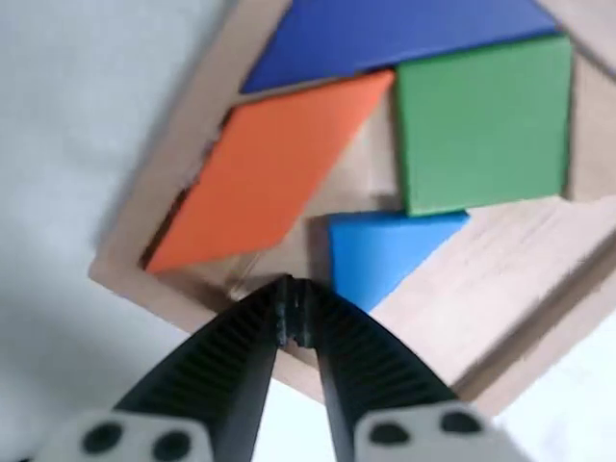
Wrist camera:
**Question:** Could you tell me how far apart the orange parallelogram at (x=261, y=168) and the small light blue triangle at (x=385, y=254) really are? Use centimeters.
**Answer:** Around 3.8 centimeters.

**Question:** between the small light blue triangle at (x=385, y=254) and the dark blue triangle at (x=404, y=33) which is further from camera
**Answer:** My answer is the small light blue triangle.

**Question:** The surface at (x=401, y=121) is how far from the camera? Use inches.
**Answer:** Its depth is about 3.9 inches.

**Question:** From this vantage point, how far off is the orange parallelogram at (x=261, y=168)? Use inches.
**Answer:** That's 4.0 inches.

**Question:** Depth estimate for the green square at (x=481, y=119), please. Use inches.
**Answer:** I'd say 3.8 inches.

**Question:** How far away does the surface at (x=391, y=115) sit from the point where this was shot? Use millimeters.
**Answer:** 104 millimeters from the camera.

